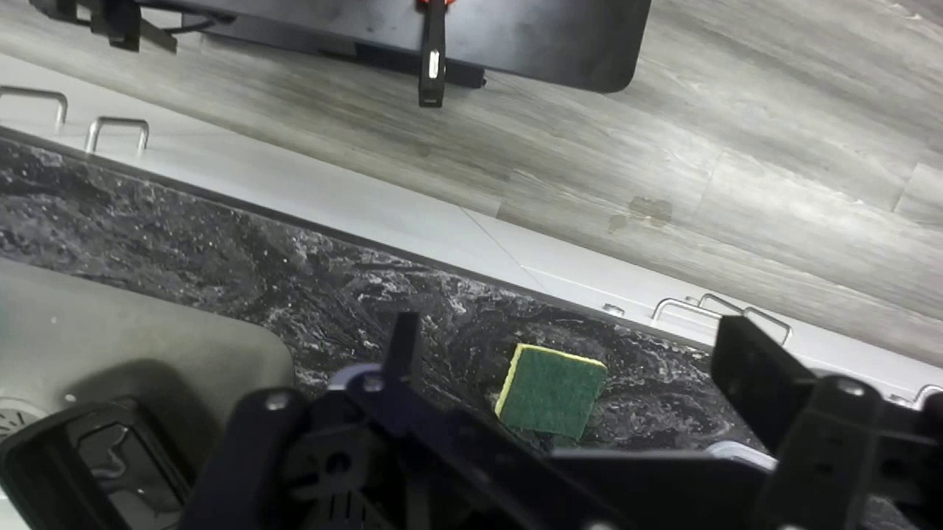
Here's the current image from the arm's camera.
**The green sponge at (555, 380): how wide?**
Roughly 0.082 meters.

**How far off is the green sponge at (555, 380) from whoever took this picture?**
Roughly 0.466 meters.

